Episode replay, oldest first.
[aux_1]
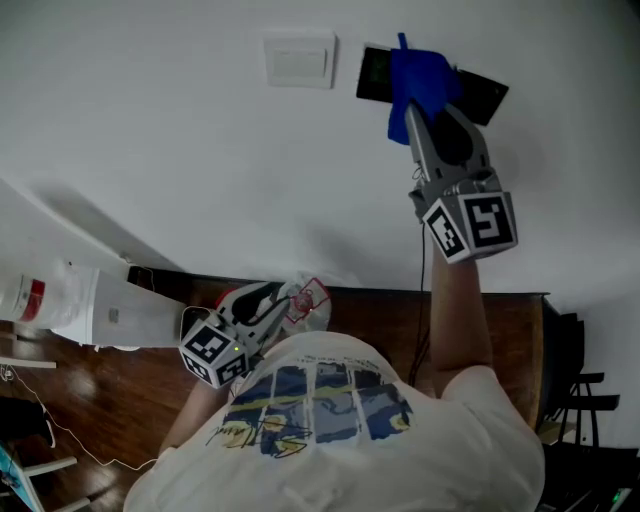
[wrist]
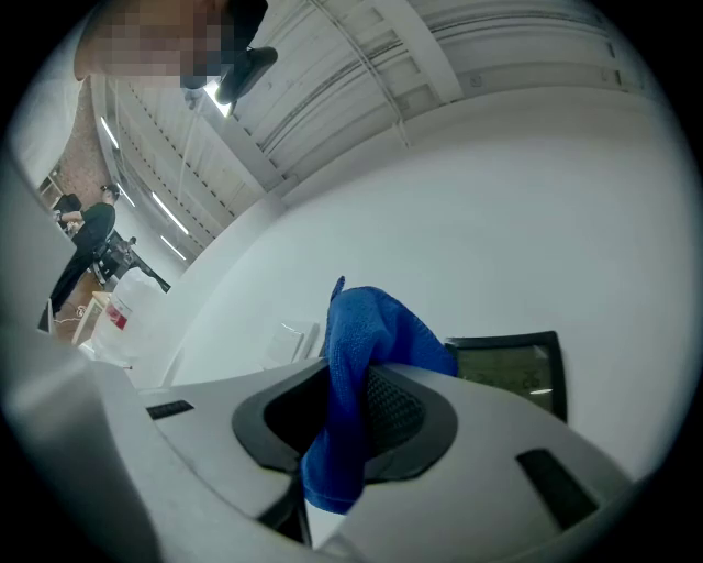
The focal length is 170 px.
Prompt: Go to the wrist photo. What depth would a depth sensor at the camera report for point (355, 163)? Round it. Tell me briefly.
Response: Close to 103 cm.

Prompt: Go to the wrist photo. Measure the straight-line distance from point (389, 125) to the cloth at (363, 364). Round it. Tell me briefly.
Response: About 163 cm, straight-line.

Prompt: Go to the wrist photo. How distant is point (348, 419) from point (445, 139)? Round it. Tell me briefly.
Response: ~88 cm

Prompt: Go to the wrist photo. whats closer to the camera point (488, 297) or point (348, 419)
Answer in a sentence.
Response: That would be point (348, 419).

